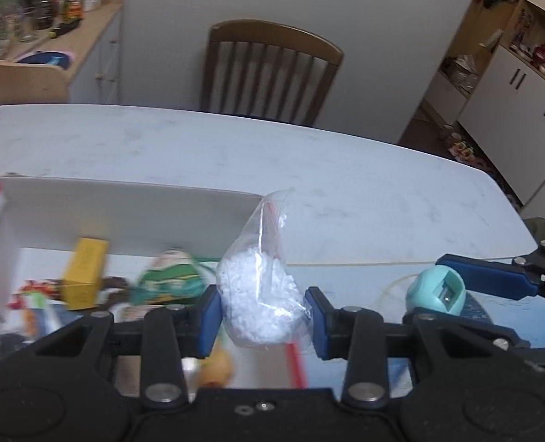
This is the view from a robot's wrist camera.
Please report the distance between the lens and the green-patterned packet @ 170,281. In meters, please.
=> 0.305 meters.
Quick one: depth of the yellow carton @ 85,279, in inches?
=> 11.0 inches.
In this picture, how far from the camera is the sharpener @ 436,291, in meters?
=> 0.148 meters.
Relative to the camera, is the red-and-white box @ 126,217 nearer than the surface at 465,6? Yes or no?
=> Yes.
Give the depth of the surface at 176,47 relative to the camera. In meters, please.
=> 1.043 meters.
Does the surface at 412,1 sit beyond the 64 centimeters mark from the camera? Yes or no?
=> Yes.
